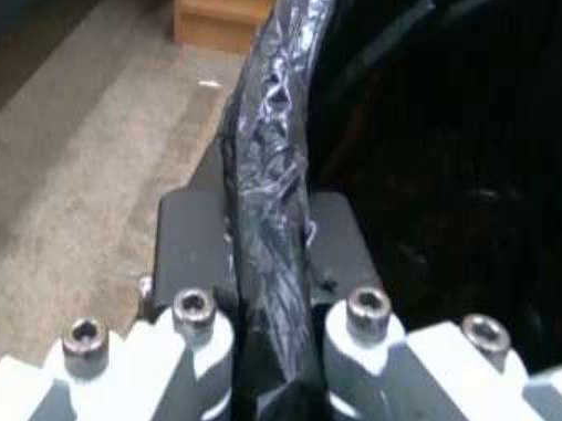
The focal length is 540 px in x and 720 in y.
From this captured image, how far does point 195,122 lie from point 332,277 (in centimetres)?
85.3

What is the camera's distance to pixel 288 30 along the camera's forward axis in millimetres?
119

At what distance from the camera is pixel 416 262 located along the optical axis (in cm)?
23.8

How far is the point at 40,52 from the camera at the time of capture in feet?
3.345

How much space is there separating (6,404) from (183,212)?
50mm

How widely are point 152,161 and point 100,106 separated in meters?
0.167

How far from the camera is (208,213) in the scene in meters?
0.114

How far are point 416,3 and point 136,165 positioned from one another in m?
0.699

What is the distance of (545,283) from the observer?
24.1cm

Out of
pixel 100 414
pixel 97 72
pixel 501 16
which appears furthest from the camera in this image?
pixel 97 72

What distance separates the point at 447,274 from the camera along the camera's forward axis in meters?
0.242

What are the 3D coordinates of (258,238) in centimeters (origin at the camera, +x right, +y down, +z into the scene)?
(-0.5, 0.4, 9.9)

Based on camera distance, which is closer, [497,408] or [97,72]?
[497,408]

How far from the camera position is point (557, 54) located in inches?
8.19

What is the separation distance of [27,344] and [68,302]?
6.5cm

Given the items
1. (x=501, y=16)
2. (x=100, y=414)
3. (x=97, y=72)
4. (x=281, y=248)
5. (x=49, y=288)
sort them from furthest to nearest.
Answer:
(x=97, y=72)
(x=49, y=288)
(x=501, y=16)
(x=281, y=248)
(x=100, y=414)

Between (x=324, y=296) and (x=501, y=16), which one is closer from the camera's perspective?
(x=324, y=296)

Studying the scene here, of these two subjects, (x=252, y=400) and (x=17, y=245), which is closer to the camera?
(x=252, y=400)

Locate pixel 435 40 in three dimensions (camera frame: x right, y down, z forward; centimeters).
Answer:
(5.2, -4.5, 19.6)

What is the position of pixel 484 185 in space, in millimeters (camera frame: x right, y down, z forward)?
(80, -8, 231)

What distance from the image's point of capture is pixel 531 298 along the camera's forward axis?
0.244 metres

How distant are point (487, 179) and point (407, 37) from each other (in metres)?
0.068

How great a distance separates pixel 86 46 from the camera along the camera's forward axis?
3.475 ft
